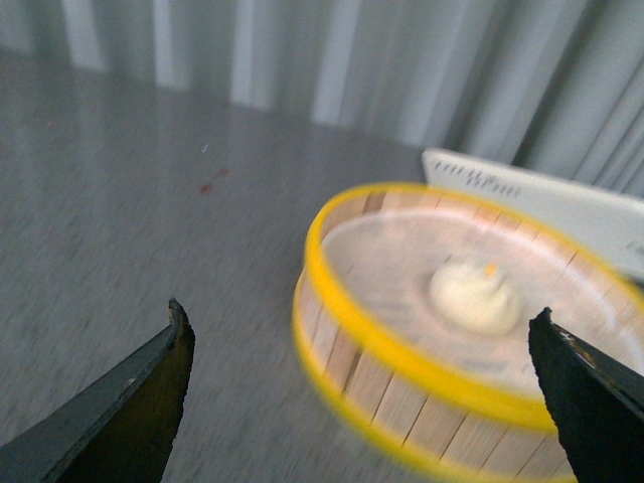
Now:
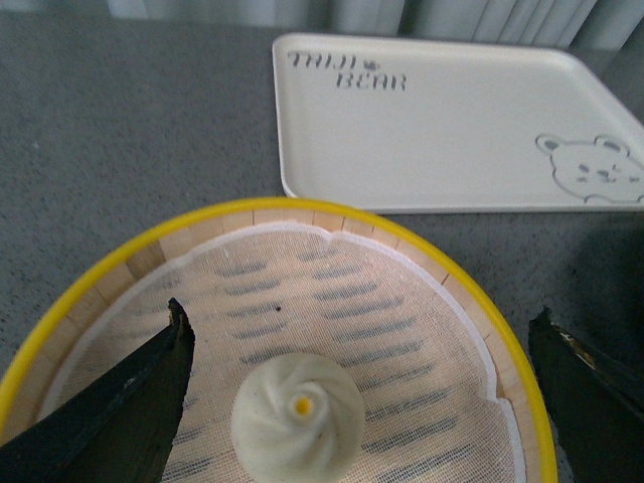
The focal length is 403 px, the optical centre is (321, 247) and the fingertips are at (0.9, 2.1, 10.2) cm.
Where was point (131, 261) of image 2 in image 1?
[369, 197]
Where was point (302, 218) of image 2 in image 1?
[469, 210]
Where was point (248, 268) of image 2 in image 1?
[426, 236]
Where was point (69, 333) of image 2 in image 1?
[328, 225]
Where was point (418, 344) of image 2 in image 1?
[551, 300]
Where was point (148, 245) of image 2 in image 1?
[379, 191]
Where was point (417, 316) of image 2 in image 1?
[549, 286]
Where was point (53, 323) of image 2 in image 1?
[324, 215]
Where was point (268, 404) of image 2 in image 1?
[463, 269]
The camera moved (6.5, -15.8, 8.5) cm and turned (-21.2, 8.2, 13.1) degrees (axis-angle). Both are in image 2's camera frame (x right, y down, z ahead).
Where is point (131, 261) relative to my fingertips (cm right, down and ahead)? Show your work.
In image 1: (369, 197)
Lens distortion: small
Corrected for the turn = (369, 197) rotated by (21.2, -8.2, -13.1) degrees = (281, 28)
Shift in y = 28 − 261 = -233 px
Pixels from centre = 28 − 247 = -219 px
Depth = (focal length × move down − pixels from centre × move ahead) / shift = (403 × (-15.8) − (-219) × 8.5) / (-233) = (-6367.4 − (-1861.5)) / (-233) = -4505.9 / (-233) = 19.3 cm
Right of the camera = (x − centre x) × depth / focal length = (131 − 321) × 19.3 / 403 = -9.1 cm
Down from the camera = (y − centre y) × depth / focal length = (261 − 247) × 19.3 / 403 = 0.7 cm
From the fingertips = (right, down, depth) − fingertips = (-9.1, 0.7, 19.3) − (0.9, 2.1, 10.2) = (-10.0, -1.4, 9.1) cm
Between the fingers? no
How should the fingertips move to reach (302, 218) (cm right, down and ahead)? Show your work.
In image 1: (469, 210)
Lens distortion: small
Corrected for the turn = (469, 210) rotated by (21.2, -8.2, -13.1) degrees = (389, 22)
Shift in y = 22 − 218 = -196 px
Pixels from centre = 22 − 247 = -225 px
Depth = (focal length × move down − pixels from centre × move ahead) / shift = (403 × (-15.8) − (-225) × 8.5) / (-196) = (-6367.4 − (-1912.5)) / (-196) = -4454.9 / (-196) = 22.7 cm
Right of the camera = (x − centre x) × depth / focal length = (302 − 321) × 22.7 / 403 = -1.1 cm
Down from the camera = (y − centre y) × depth / focal length = (218 − 247) × 22.7 / 403 = -1.6 cm
From the fingertips = (right, down, depth) − fingertips = (-1.1, -1.6, 22.7) − (0.9, 2.1, 10.2) = (-2.0, -3.7, 12.5) cm
Between the fingers? no
